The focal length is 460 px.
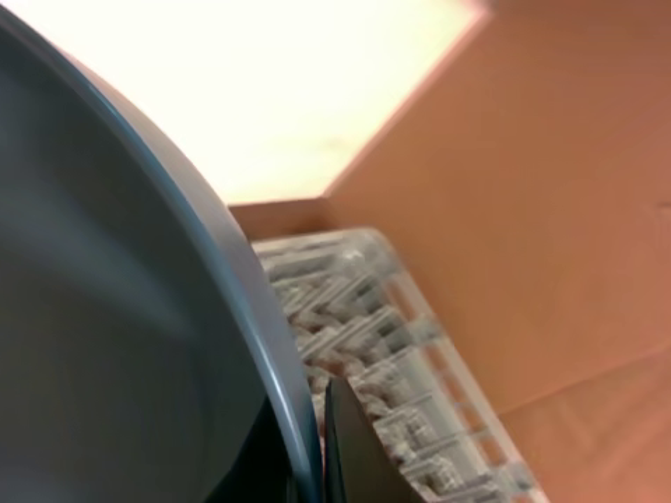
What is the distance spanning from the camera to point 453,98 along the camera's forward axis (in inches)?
22.41

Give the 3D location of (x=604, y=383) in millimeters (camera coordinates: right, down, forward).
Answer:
(295, 145, 508)

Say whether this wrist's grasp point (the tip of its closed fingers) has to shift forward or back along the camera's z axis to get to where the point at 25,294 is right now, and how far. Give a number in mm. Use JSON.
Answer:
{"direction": "forward", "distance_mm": 34}

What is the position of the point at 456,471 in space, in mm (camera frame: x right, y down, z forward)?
(139, 255, 530)

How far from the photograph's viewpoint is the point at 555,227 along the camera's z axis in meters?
0.513

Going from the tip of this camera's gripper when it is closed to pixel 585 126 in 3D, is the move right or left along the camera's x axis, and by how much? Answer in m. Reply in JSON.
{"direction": "right", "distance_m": 0.263}

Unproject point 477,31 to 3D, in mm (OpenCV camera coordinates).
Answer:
(167, -261, 540)

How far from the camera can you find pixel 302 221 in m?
0.702

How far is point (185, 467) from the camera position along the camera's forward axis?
0.124m

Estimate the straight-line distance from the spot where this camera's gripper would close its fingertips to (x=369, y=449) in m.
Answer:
0.028

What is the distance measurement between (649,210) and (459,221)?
0.200 m

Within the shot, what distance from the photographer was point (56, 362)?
13.0 cm

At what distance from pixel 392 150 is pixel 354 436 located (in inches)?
23.57

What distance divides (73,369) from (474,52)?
0.553 m

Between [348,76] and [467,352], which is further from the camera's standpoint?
[467,352]

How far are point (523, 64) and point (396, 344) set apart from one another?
361mm

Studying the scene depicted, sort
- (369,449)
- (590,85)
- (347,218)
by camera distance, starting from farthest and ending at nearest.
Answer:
(347,218), (590,85), (369,449)

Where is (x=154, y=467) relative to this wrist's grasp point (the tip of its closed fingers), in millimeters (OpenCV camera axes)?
(-47, 27, 32)

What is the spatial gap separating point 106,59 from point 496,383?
0.558m

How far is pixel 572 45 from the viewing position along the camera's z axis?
477mm

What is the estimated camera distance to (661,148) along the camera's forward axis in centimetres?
44.1

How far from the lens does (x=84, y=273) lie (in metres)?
0.124

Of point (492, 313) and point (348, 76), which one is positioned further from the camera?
point (492, 313)

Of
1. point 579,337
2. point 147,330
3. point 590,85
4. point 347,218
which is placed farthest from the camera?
point 347,218

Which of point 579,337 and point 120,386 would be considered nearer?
point 120,386

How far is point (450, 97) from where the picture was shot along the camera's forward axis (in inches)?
22.52

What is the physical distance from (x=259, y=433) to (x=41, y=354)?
0.315ft
